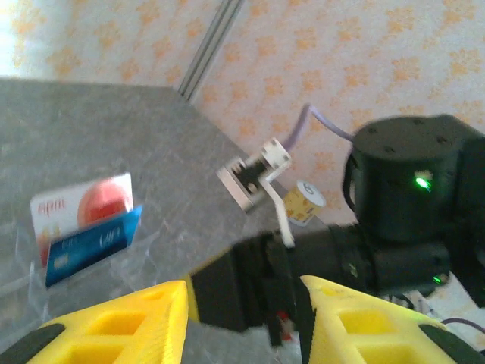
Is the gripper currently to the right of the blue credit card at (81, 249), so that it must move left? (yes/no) yes
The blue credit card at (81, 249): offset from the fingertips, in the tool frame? left: 12.9 centimeters, down: 8.0 centimeters, forward: 11.9 centimeters
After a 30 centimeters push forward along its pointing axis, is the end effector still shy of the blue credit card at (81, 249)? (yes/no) no
